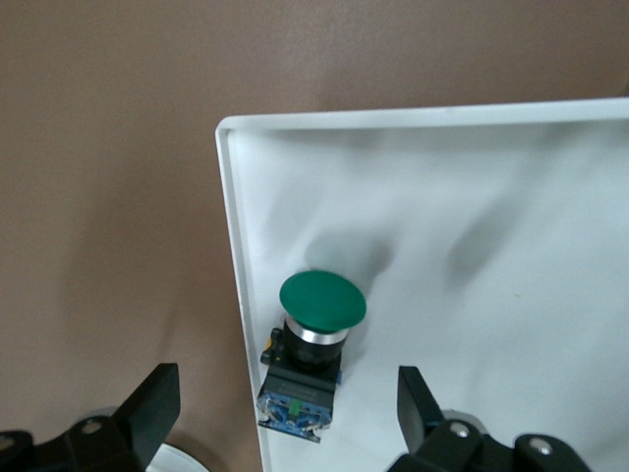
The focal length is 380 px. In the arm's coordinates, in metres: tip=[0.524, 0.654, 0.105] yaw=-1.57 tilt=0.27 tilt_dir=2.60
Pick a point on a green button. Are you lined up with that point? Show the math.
Green button: at (313, 342)
Where the gripper would land: (300, 346)
Offset right in the image ≈ 0.006 m
Offset up in the image ≈ 0.003 m
Image right, in the arm's axes = (cos(yaw), sin(yaw)) = (cos(-1.57), sin(-1.57)) = (0.001, -1.000)
Image up, in the arm's axes = (-sin(yaw), cos(yaw)) = (1.000, 0.001)
Move = offset right × image right + offset up × image up = 0.006 × (0.001, -1.000) + 0.003 × (1.000, 0.001) = (0.003, -0.006) m
Target = tip + move = (0.524, 0.654) + (0.003, -0.006) = (0.527, 0.648) m
Length of the move = √(0.003² + (-0.006)²) = 0.007 m
Lined up (within 0.02 m)? 0.007 < 0.02, so yes
